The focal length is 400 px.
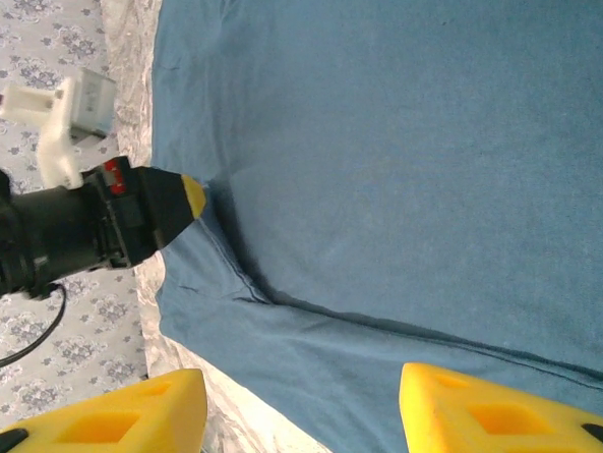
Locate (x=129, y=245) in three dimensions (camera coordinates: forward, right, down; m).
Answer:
(0.245, -0.107, 0.012)

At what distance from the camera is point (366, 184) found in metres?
0.24

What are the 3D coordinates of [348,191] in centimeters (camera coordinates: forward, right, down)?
(25.0, 2.9, -2.2)

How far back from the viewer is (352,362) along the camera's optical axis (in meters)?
0.27

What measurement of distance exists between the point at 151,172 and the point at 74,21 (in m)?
0.57

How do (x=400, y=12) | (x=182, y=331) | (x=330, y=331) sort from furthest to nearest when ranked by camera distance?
(x=182, y=331) > (x=330, y=331) > (x=400, y=12)

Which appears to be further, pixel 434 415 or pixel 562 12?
pixel 562 12

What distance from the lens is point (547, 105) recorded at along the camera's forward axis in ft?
0.52

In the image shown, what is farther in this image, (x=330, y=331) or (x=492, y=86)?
(x=330, y=331)

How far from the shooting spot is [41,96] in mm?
260

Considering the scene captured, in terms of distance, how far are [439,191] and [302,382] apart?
19.6 centimetres

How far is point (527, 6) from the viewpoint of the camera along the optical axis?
0.522 ft

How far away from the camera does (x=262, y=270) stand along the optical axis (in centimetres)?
34.3

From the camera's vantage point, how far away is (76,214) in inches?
9.40

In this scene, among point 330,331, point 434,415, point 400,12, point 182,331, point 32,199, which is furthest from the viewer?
point 182,331

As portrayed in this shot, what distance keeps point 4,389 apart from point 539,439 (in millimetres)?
780

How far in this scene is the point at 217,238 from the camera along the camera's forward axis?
1.246 ft

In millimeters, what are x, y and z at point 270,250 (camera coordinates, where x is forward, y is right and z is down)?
(328, -25, 20)

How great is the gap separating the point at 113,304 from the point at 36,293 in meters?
0.52

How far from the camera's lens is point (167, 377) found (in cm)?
8.5

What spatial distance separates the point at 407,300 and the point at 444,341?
0.03 m

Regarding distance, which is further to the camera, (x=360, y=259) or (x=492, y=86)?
(x=360, y=259)

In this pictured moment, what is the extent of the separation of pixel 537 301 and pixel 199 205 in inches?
9.19
